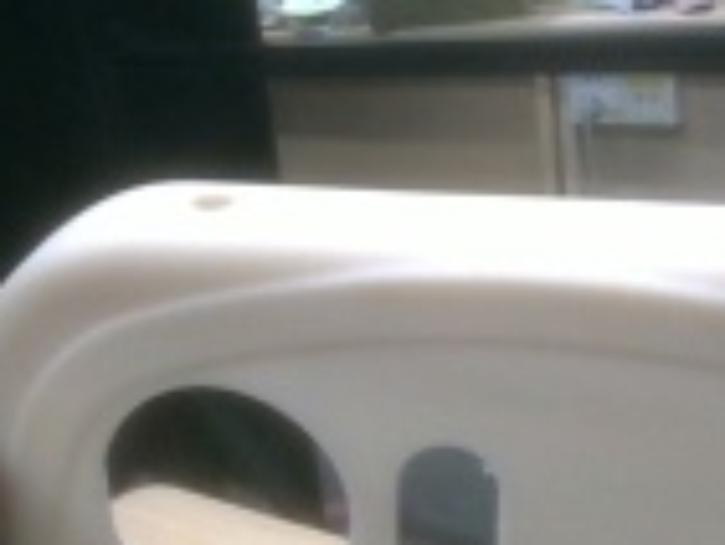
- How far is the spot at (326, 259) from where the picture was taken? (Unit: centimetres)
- 7 centimetres.
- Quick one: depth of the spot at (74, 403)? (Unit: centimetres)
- Around 8 centimetres.
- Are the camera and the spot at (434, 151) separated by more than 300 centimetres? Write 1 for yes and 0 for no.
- 0
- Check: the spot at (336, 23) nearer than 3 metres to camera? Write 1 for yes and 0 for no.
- 1
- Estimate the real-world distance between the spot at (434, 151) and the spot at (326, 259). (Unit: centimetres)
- Somewhere around 183 centimetres.
